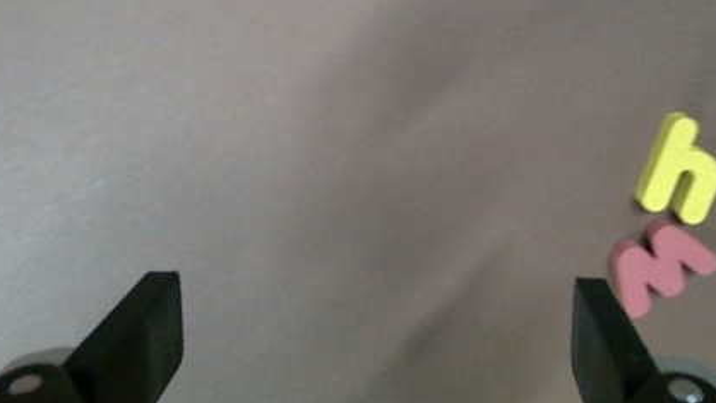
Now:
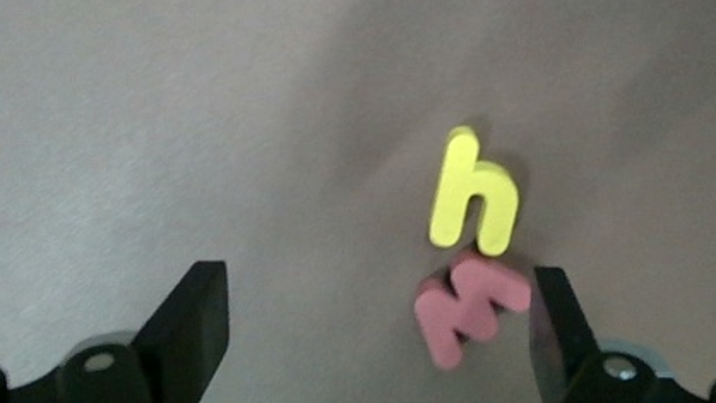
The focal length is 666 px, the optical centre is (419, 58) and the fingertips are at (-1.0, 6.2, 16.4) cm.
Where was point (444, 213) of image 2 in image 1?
[657, 183]
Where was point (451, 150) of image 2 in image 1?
[673, 130]
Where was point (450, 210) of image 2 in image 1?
[663, 181]
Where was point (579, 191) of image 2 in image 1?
out of view
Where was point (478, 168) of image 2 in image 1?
[693, 148]
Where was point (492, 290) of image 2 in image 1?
[685, 254]
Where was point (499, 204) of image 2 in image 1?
[704, 181]
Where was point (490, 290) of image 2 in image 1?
[683, 254]
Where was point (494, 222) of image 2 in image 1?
[697, 195]
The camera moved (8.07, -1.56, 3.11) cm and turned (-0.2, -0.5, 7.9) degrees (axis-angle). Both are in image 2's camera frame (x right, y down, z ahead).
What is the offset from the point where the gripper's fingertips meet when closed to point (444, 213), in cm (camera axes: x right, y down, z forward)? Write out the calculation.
Same point in image 1: (657, 183)
Lens distortion: small
With the camera's turn undone = (657, 183) rotated by (0.2, 0.5, -7.9) degrees = (678, 147)
Parallax in x = 678 - 444 = 234 px
Pixels from centre = 678 - 419 = 259 px
Depth = (focal length · move right - pixels from centre · move ahead) / parallax = (666 · 8.07 - 259 · 3.11) / 234 = (5374.62 - 805.49) / 234 = 4569.13 / 234 = 19.5 cm
Right of the camera = (x - centre x) · depth / focal length = (444 - 419) · 19.5 / 666 = 0.7 cm
Down from the camera = (y - centre y) · depth / focal length = (213 - 58) · 19.5 / 666 = 4.5 cm
From the fingertips = (right, down, depth) - fingertips = (0.7, 4.5, 19.5) - (-1.0, 6.2, 16.4) = (1.7, -1.7, 3.1) cm
Would closing now pinch that exact spot? no
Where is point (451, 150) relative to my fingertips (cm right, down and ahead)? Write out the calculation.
Same point in image 1: (673, 130)
Lens distortion: small
With the camera's turn undone = (673, 130) rotated by (0.2, 0.5, -7.9) degrees = (687, 92)
Parallax in x = 687 - 451 = 236 px
Pixels from centre = 687 - 419 = 268 px
Depth = (focal length · move right - pixels from centre · move ahead) / parallax = (666 · 8.07 - 268 · 3.11) / 236 = (5374.62 - 833.48) / 236 = 4541.14 / 236 = 19.2 cm
Right of the camera = (x - centre x) · depth / focal length = (451 - 419) · 19.2 / 666 = 0.9 cm
Down from the camera = (y - centre y) · depth / focal length = (150 - 58) · 19.2 / 666 = 2.7 cm
From the fingertips = (right, down, depth) - fingertips = (0.9, 2.7, 19.2) - (-1.0, 6.2, 16.4) = (1.9, -3.5, 2.8) cm
Would closing now pinch that exact spot? no
